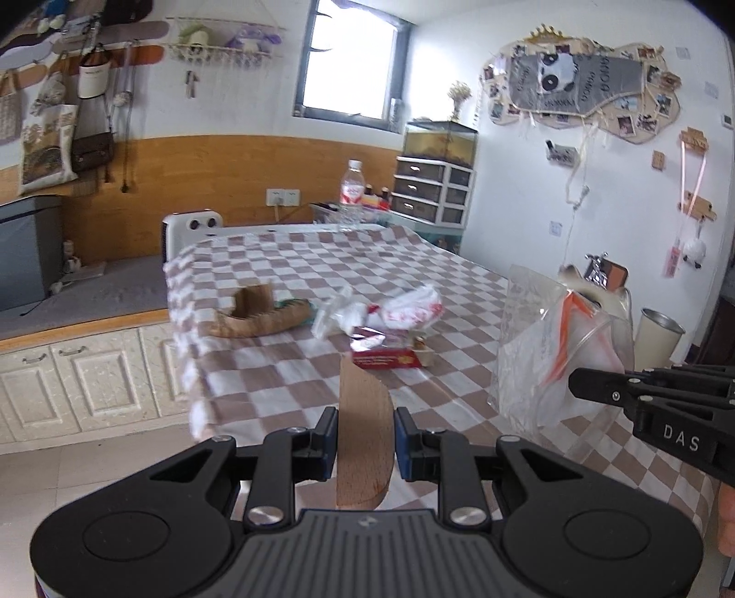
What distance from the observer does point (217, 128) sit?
1.210 meters

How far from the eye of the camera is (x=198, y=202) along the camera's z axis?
4.343 feet

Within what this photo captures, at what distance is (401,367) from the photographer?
0.363m

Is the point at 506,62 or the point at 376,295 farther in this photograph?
the point at 506,62

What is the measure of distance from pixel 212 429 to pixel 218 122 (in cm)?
149.7

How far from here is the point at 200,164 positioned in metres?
1.246

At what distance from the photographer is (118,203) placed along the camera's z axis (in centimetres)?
111.0

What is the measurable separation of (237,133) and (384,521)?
164.7 cm

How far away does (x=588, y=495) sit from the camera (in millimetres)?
61

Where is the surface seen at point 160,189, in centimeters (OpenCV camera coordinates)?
(-90.1, -64.2, 119.8)

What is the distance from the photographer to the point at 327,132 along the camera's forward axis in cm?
149.5

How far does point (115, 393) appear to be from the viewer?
95.1 cm

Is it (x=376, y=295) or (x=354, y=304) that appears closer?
(x=354, y=304)

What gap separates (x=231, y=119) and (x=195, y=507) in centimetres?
164.2

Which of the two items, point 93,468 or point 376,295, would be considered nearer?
point 376,295

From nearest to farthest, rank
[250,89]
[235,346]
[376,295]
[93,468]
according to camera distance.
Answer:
[235,346]
[376,295]
[93,468]
[250,89]

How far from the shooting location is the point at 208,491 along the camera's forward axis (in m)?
0.069

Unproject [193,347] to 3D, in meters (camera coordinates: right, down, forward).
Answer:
(-0.198, 0.013, 0.355)

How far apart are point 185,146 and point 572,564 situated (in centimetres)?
164.5

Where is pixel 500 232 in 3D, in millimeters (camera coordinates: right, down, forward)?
(572, -447, 1349)

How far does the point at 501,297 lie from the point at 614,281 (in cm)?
23.1

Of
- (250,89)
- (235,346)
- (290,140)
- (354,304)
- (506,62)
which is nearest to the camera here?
(235,346)

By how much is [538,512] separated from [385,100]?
211.0cm
